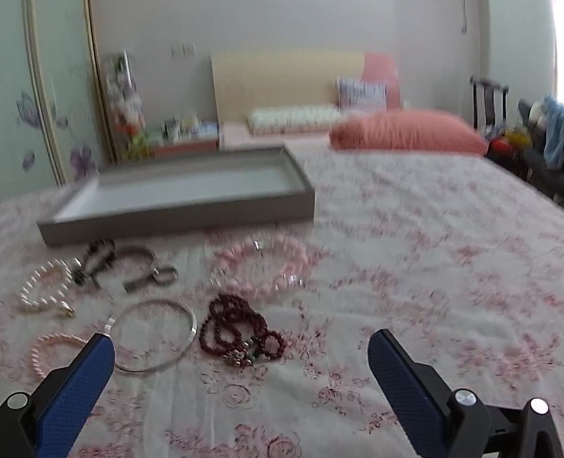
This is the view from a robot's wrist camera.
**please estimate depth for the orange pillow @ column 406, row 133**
Roughly 121.0cm.

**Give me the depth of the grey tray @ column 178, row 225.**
Roughly 30.8cm.

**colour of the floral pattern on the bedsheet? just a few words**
Pinkish red

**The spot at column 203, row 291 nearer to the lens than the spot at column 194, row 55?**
Yes.

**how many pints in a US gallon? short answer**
8 pints

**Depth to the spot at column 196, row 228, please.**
Roughly 31.3cm.

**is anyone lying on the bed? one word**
No

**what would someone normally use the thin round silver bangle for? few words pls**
Wearing on the wrist

